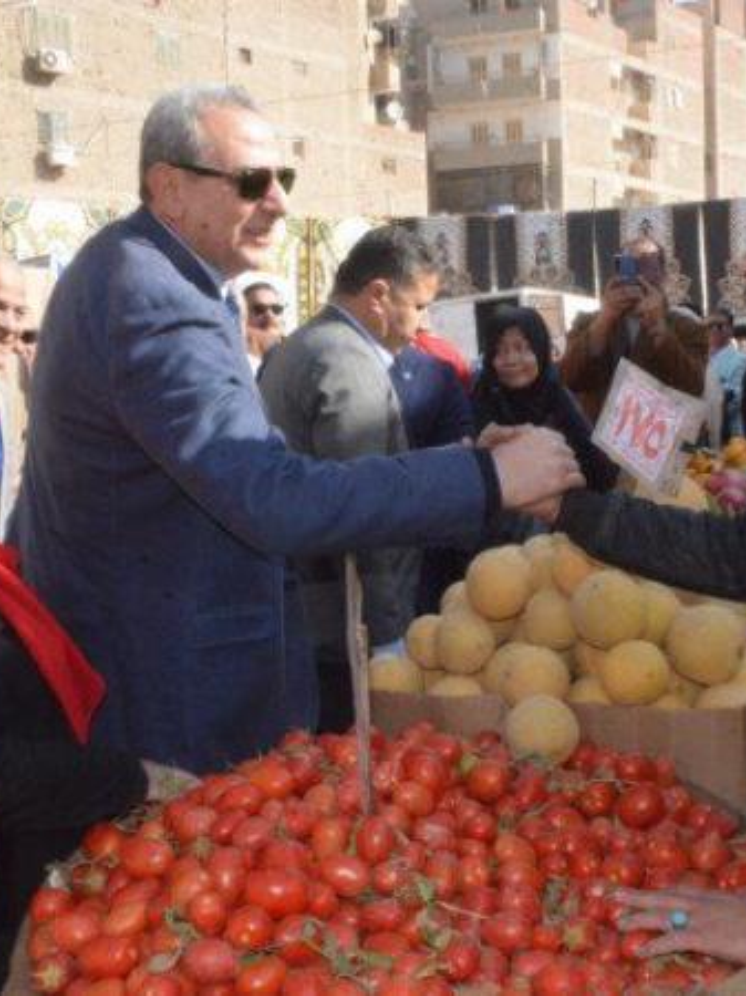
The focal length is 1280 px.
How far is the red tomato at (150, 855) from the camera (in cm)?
197.4
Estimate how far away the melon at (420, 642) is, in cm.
313.3
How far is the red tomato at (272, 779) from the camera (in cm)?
213.3
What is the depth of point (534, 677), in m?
2.862
